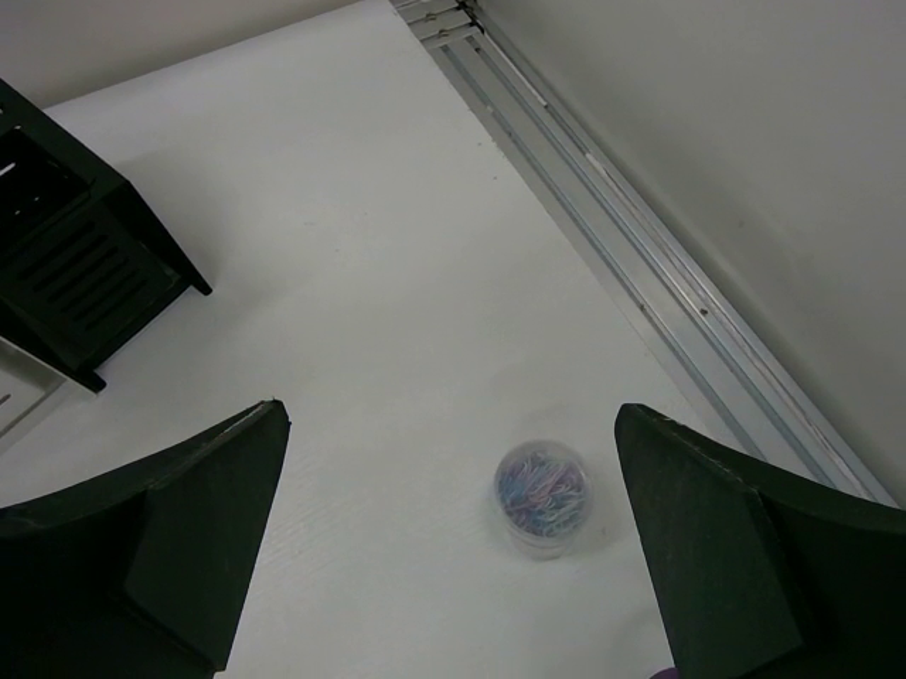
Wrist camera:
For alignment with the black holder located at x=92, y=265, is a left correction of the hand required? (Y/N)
Y
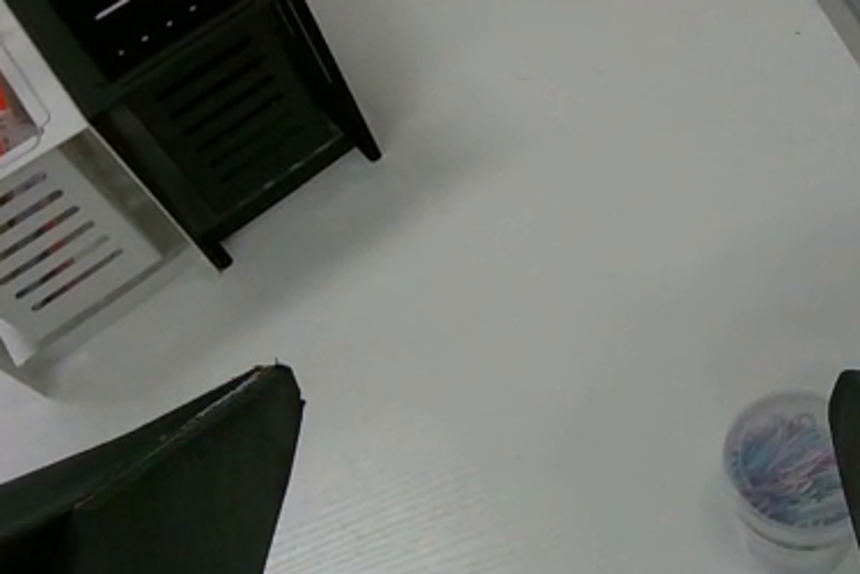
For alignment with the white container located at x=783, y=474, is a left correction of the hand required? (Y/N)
N
